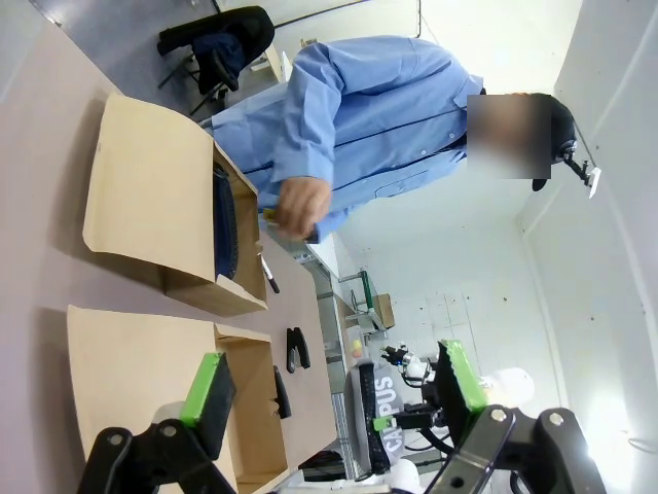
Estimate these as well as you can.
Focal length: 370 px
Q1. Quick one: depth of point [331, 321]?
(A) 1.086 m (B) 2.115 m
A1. B

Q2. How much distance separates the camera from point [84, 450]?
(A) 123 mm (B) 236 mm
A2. B

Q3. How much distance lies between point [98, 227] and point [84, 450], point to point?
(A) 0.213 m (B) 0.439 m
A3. A

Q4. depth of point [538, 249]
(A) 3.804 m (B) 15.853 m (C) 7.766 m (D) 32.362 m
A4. A

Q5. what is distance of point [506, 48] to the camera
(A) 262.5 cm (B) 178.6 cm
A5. A

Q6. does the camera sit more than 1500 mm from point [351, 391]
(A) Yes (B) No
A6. B

